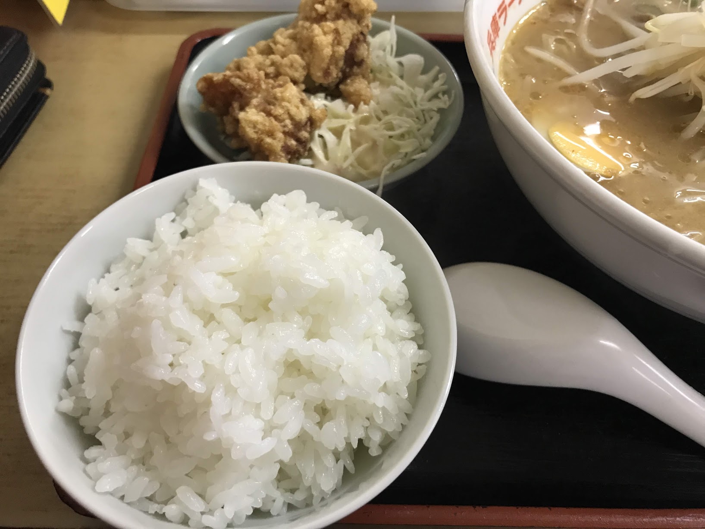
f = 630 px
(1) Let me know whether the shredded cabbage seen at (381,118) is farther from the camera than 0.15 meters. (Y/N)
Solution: Y.
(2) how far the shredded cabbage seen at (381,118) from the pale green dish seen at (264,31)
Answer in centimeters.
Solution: 7.8 centimeters.
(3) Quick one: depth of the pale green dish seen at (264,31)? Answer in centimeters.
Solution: 32.7 centimeters.
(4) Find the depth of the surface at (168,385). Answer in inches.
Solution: 7.9 inches.
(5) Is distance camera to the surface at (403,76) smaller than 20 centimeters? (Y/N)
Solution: N.
